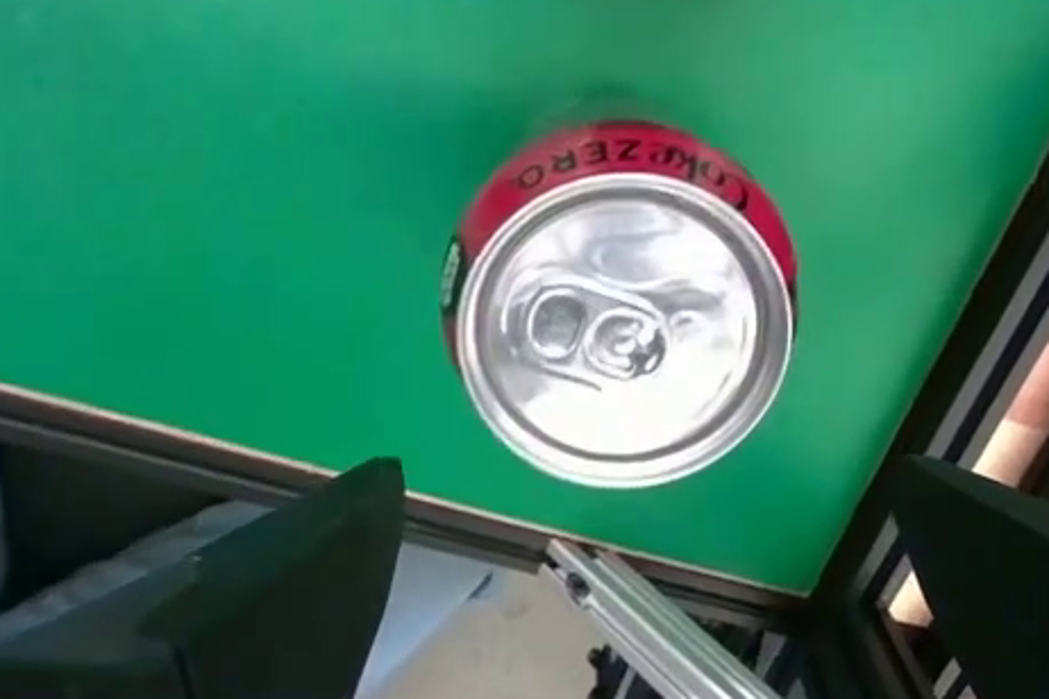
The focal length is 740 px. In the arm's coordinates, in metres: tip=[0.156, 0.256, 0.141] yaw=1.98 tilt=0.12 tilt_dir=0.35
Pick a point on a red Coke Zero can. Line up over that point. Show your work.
Red Coke Zero can: at (620, 302)
Going straight down, the gripper lands at: (656, 415)
Error right in the image ≈ -0.006 m
Error up in the image ≈ 0.020 m
Image right, in the arm's axes = (cos(yaw), sin(yaw)) = (cos(1.98), sin(1.98)) = (-0.398, 0.917)
Image up, in the arm's axes = (-sin(yaw), cos(yaw)) = (-0.917, -0.398)
Move = error right · image right + error up · image up = -0.006 · (-0.398, 0.917) + 0.020 · (-0.917, -0.398) = (-0.016, -0.013) m
Goal = tip + move = (0.156, 0.256) + (-0.016, -0.013) = (0.140, 0.243) m
Distance to move = √((-0.016)² + (-0.013)²) = 0.021 m
Lined up before moving (within 0.02 m)? 0.021 ≥ 0.02, so no
